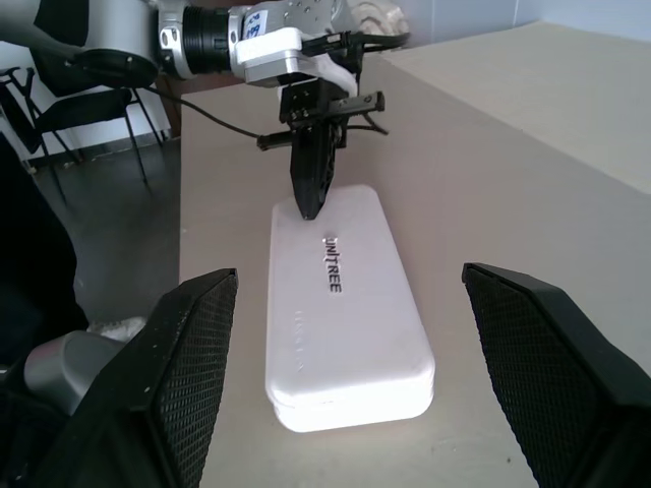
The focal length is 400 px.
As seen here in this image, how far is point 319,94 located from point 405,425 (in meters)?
0.222

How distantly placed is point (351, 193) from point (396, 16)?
943 millimetres

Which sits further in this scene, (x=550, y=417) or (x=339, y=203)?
(x=339, y=203)

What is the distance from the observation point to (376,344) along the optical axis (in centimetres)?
22.3

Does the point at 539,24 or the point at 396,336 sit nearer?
the point at 396,336

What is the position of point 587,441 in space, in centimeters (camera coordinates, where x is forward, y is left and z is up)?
(5.9, -4.0, -3.0)

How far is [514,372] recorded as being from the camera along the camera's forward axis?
7.8 cm

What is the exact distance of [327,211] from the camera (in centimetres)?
32.3

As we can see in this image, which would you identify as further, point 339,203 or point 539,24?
point 539,24

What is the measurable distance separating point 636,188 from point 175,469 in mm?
422

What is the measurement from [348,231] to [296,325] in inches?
3.61

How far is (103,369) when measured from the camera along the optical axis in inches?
2.42

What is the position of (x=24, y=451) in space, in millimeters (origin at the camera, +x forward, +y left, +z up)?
(305, 225, -160)

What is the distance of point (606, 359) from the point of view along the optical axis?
0.200 ft

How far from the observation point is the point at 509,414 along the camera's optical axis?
3.17 inches

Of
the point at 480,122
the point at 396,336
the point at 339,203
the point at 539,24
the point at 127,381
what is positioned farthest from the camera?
the point at 539,24

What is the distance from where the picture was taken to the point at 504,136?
0.455m

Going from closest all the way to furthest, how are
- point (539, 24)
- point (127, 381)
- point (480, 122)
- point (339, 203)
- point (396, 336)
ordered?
point (127, 381), point (396, 336), point (339, 203), point (480, 122), point (539, 24)

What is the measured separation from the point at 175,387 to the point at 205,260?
0.957ft

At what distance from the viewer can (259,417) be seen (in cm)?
23.2

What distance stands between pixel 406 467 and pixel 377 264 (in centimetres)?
12.1

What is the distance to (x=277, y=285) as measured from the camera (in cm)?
26.7

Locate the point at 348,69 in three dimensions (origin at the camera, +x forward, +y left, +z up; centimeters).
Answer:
(30.9, -2.3, 13.5)
